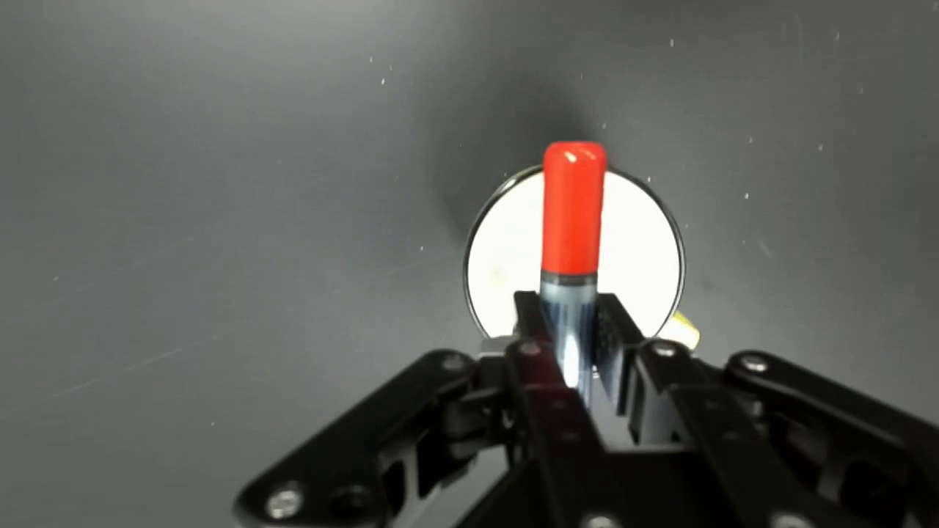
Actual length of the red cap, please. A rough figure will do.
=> I make the red cap about 4 cm.
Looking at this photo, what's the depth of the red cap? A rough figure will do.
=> 15 cm, roughly.
